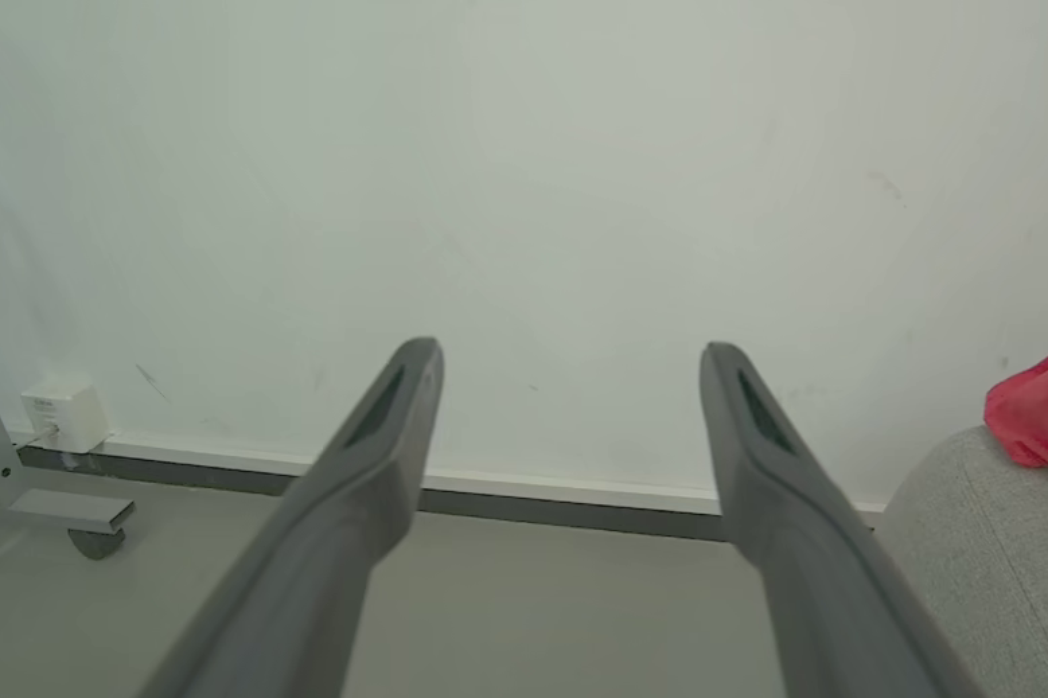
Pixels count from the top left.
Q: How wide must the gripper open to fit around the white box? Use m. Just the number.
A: 0.094
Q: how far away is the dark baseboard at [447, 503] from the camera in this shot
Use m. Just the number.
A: 0.859
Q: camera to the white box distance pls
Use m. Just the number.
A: 0.890
